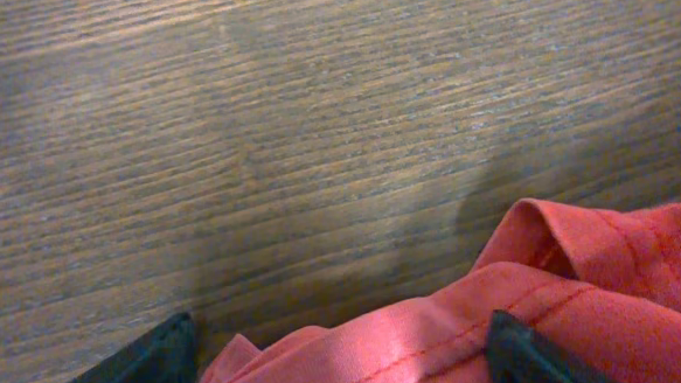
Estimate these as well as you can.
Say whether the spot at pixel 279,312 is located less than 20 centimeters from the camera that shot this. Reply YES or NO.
YES

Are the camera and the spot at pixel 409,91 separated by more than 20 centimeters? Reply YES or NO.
NO

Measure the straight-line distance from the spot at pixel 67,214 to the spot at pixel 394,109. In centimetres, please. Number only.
9.8

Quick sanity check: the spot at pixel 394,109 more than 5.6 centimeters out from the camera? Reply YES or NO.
YES

